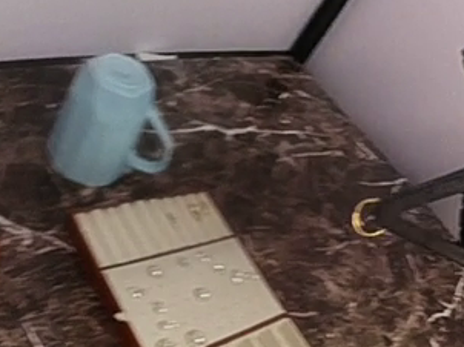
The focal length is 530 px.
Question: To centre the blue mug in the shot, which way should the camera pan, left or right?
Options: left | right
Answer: left

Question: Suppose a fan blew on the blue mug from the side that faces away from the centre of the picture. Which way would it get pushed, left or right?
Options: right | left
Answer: right

